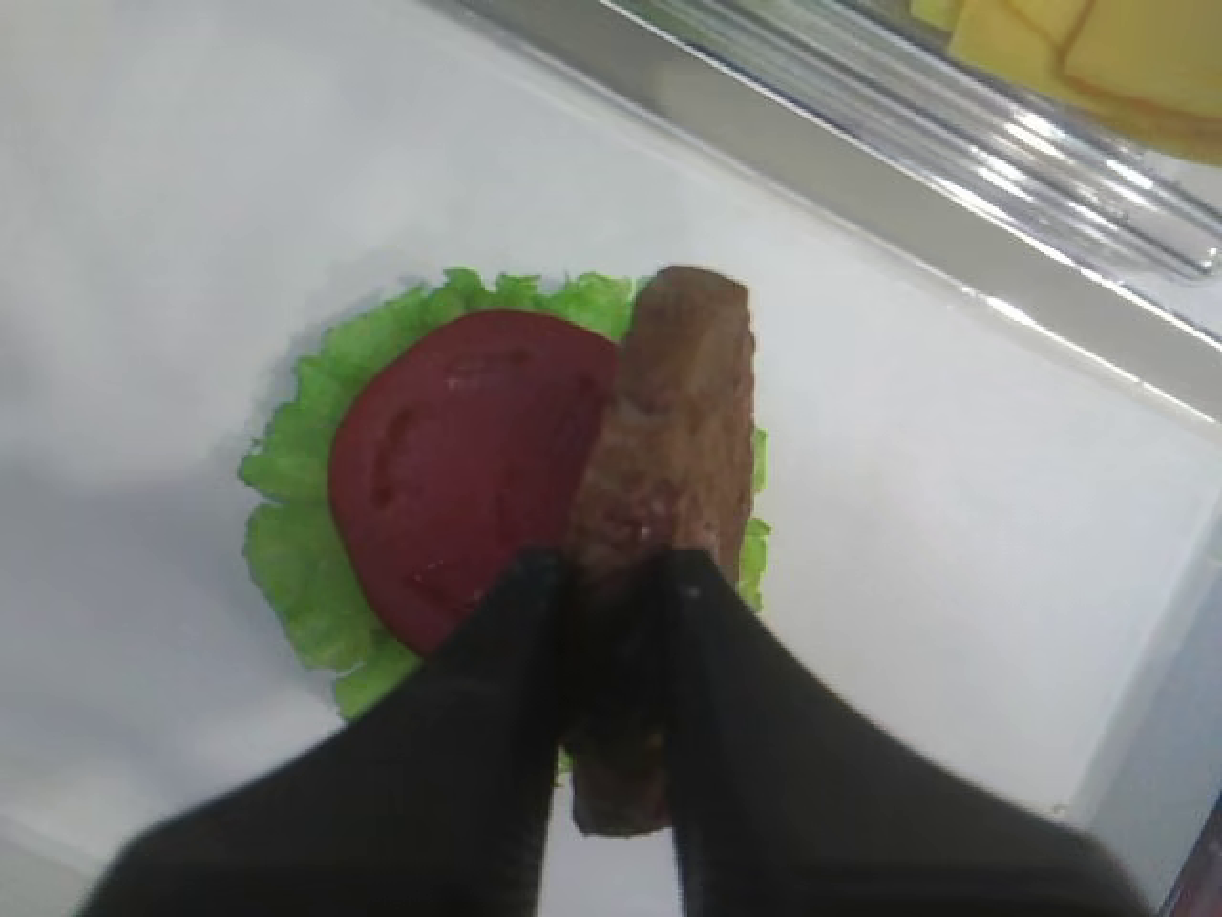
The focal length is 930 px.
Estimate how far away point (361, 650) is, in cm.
21.2
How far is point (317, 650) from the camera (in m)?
0.211
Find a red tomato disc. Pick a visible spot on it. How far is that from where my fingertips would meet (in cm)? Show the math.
Where the fingertips would meet: at (614, 687), depth ≈ 11.9 cm
Red tomato disc: at (461, 453), depth ≈ 20.9 cm
Forward = object depth − fingertip depth = 20.9 − 11.9 = 9.0 cm
Right of the fingertips ≈ -3.5 cm
Down from the fingertips ≈ -2.8 cm
Straight-line distance = √(forward² + right² + down²) = √(9.0² + (-3.5)² + (-2.8)²) = 10.1 cm
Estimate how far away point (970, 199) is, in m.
0.220
